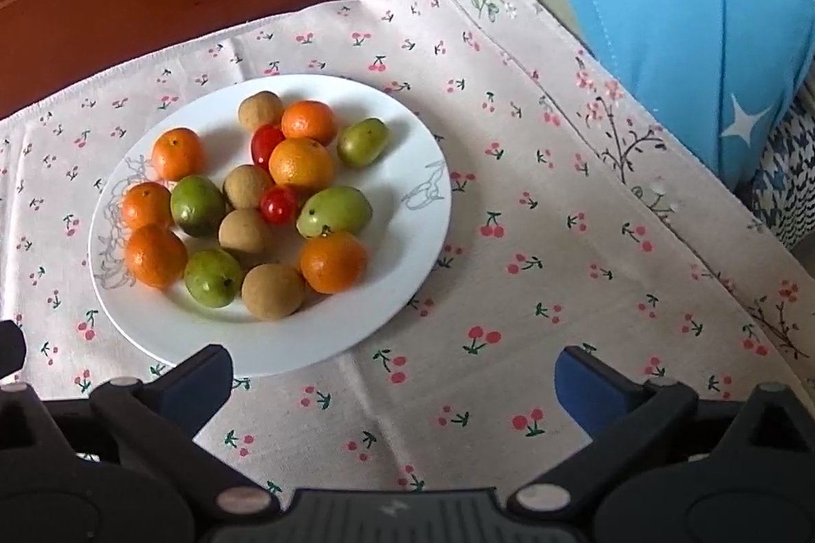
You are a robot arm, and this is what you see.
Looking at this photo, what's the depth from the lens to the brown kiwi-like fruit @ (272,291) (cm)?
Depth: 22.0 centimeters.

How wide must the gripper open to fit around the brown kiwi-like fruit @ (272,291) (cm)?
2.9 centimeters

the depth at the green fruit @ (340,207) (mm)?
About 243 millimeters from the camera.

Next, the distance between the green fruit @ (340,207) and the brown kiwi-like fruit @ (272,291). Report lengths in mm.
roughly 52 millimeters

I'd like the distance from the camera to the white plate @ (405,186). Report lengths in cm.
Roughly 27.2 centimeters.

